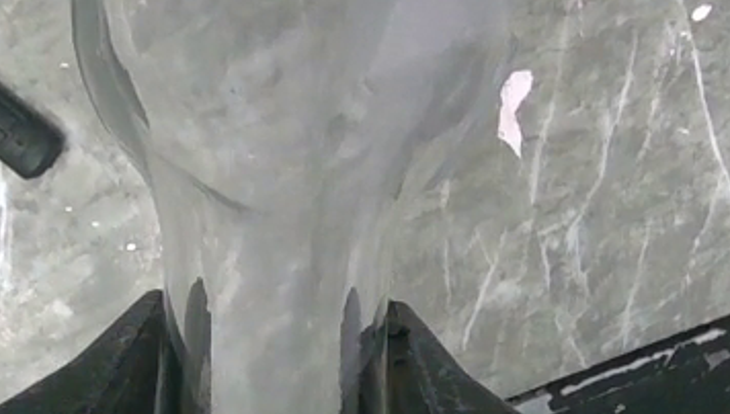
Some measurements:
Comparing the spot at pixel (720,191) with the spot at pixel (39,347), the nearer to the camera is the spot at pixel (39,347).
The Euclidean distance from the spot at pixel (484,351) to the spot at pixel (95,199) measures 6.6 inches.
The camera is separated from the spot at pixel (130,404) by 3.9 inches.
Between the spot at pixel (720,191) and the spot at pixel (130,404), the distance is 12.9 inches.
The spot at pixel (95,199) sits 12.1 inches from the camera.
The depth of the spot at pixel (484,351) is 14.5 inches.
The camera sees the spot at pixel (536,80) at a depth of 13.3 inches.
